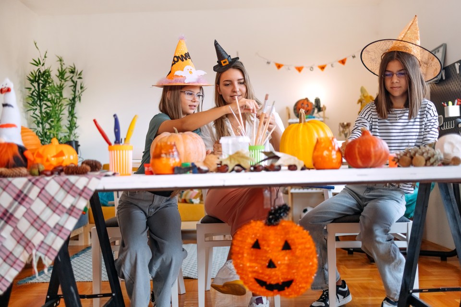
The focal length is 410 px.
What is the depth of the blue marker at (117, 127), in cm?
126.4
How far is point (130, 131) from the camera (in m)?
1.254
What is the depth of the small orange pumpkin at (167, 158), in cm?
111.5
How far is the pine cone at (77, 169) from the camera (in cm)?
109.3
